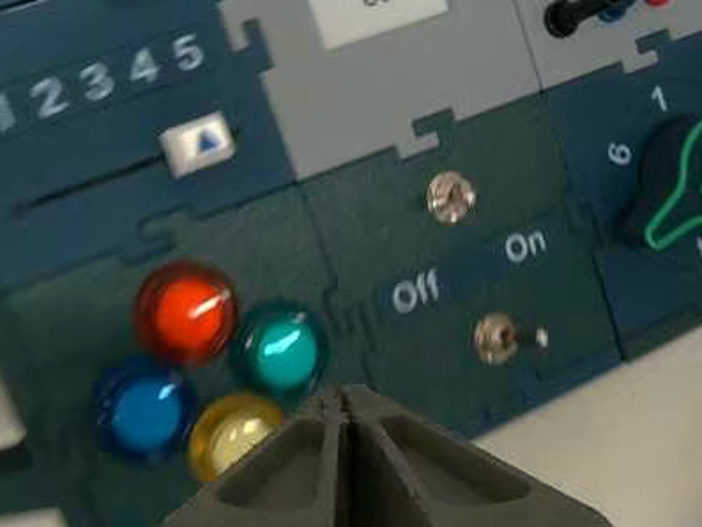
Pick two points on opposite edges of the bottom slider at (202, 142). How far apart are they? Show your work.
True span ≈ 2.1 cm
Edges: (166, 157), (229, 133)
Apparent span = √((229 - 166)² + (157 - 133)²) = 67 px
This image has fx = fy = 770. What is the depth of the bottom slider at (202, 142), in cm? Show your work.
Depth = focal length · true span / apparent span = 770 · 2.1 / 67 = 24.1 cm
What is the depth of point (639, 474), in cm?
40.8
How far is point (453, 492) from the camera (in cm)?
9.2
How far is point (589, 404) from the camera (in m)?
0.40
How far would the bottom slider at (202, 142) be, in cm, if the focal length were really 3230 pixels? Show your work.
Depth = focal length · true span / apparent span = 3230 · 2.1 / 67 = 101.2 cm
